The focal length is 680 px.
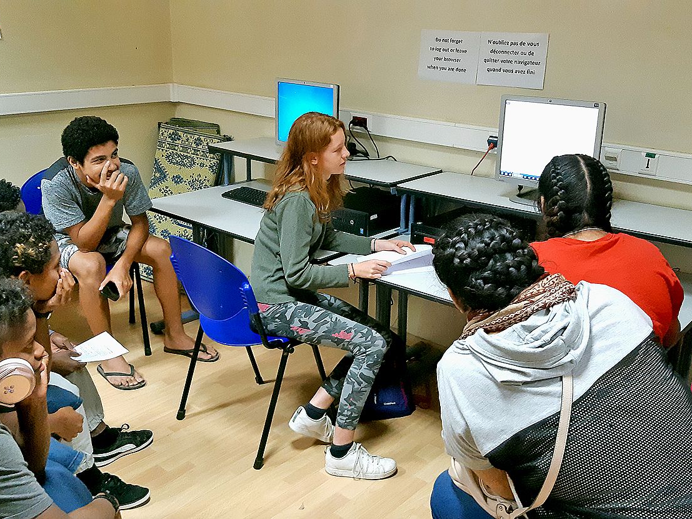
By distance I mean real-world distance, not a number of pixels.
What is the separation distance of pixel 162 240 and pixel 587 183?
1.96 m

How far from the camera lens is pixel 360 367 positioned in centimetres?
229

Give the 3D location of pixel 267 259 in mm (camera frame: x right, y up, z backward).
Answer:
(-274, -1, -2381)

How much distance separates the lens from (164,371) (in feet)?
9.90

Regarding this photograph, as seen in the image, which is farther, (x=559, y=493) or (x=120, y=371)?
(x=120, y=371)

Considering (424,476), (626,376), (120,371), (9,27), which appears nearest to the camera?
(626,376)

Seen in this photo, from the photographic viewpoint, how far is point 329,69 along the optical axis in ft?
11.1

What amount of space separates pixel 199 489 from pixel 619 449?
1522 millimetres

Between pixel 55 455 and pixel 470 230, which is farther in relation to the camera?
pixel 55 455

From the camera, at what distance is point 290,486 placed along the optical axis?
228 cm

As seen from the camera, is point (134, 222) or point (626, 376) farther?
point (134, 222)

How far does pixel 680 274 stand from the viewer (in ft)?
8.34

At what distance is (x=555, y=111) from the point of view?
8.15 feet

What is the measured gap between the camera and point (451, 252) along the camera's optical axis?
1264 millimetres

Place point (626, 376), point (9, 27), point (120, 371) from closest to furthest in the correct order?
point (626, 376), point (120, 371), point (9, 27)

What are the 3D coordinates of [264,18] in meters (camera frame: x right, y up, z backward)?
(-0.43, 1.27, -3.60)

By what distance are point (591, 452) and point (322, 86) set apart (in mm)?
2261

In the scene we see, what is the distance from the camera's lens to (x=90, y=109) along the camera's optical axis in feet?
12.6

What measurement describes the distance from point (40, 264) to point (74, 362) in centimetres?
42

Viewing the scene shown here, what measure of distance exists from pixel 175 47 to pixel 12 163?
1.18 meters

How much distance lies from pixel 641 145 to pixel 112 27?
2883 mm

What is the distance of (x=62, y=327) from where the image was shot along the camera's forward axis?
11.2 feet

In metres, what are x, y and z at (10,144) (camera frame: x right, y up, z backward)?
(-1.77, 0.60, -3.60)
